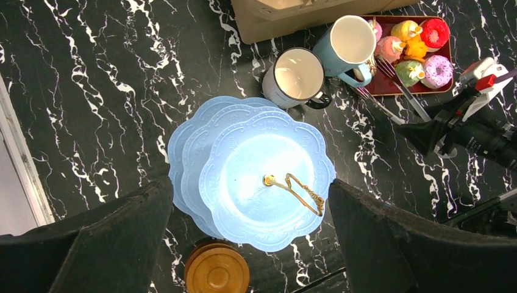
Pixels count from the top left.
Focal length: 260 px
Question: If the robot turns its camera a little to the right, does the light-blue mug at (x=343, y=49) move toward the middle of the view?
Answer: yes

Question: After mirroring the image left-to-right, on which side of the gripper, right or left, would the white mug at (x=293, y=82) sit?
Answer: left

